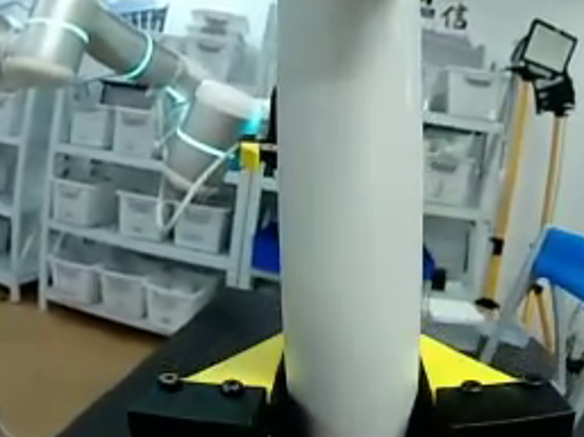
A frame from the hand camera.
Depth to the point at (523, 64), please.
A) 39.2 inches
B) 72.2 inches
B
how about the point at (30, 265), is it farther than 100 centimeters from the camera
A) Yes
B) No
A
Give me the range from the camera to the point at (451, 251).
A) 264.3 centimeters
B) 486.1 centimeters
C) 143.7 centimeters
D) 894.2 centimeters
A
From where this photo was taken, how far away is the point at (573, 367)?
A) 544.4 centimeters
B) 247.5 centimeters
B
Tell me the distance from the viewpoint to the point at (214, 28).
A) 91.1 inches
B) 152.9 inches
A
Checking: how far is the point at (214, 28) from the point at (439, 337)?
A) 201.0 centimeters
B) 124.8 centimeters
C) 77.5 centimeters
A
